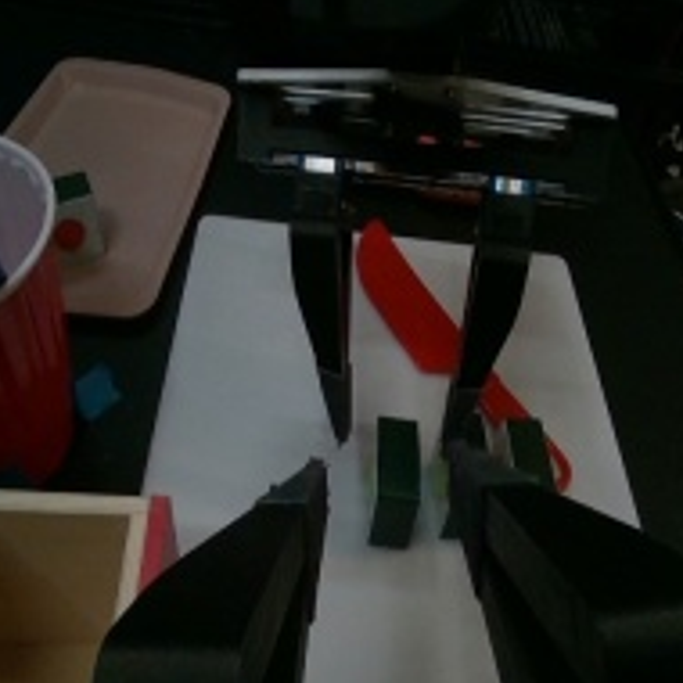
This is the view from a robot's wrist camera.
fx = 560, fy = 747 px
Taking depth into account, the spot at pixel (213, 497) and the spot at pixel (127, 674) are 20.8 centimeters apart.
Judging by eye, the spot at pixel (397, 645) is 24.2 centimeters from the camera.
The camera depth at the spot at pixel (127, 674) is 7.1 centimeters.
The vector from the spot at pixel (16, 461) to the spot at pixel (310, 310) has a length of 14.2 centimeters.
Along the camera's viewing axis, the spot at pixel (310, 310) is 23.3 centimeters out.
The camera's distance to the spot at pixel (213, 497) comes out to 27.4 centimeters.
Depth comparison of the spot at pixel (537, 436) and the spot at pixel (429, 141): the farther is the spot at pixel (537, 436).
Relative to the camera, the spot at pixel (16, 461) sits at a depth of 24.9 centimeters.
